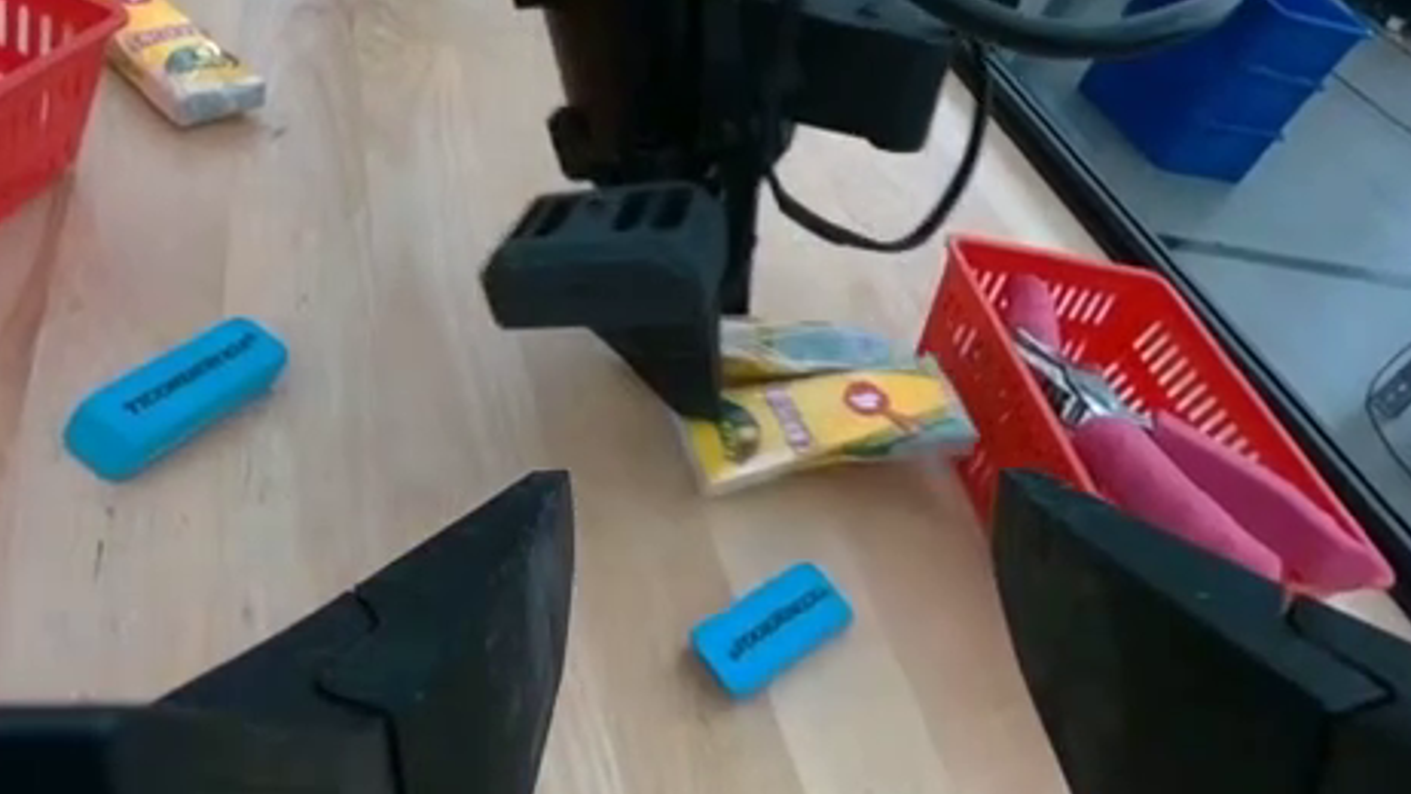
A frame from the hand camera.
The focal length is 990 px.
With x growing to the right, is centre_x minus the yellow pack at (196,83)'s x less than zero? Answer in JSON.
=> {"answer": "no"}
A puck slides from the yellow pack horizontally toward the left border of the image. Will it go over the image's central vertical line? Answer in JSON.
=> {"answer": "no"}
